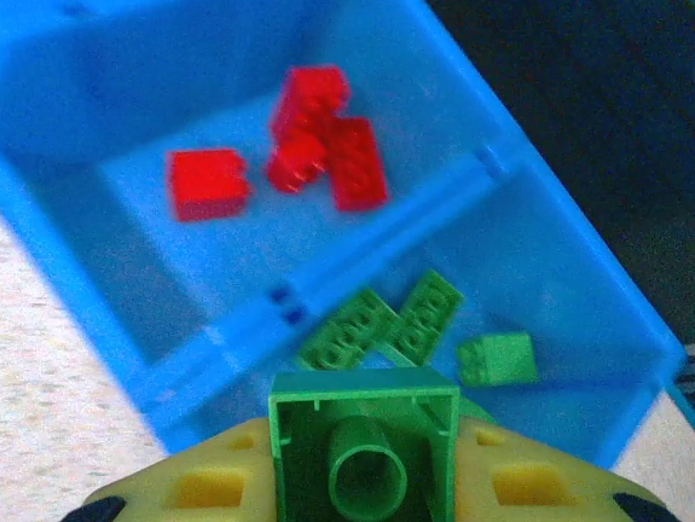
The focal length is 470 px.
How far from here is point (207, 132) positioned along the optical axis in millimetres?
316

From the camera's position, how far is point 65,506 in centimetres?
23.1

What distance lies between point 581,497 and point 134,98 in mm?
275

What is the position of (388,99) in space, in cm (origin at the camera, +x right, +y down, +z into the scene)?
(2.7, -10.5, 30.9)

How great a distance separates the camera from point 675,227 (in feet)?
1.155

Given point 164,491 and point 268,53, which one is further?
point 268,53

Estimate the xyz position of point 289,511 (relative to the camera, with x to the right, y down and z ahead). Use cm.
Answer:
(-0.7, 3.2, 5.9)

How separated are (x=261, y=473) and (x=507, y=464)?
36 mm

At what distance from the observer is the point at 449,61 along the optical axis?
0.863 feet

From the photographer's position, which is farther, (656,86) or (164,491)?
(656,86)

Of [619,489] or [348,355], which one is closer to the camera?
[619,489]

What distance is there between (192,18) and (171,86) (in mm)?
47

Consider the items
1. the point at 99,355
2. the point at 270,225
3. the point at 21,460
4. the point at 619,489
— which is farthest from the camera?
the point at 270,225

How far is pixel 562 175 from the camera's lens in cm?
40.2

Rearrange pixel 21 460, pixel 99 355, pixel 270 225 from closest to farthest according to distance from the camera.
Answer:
pixel 99 355 → pixel 21 460 → pixel 270 225

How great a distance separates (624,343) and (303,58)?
273mm

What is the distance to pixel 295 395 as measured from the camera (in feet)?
0.228

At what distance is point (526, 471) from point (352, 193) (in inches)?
10.27

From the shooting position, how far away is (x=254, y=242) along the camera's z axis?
0.303 metres

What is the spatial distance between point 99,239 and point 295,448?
0.237 m

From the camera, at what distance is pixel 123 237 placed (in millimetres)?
277

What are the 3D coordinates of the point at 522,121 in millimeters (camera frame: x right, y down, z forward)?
(151, -120, 404)

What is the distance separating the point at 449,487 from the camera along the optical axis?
7.1cm
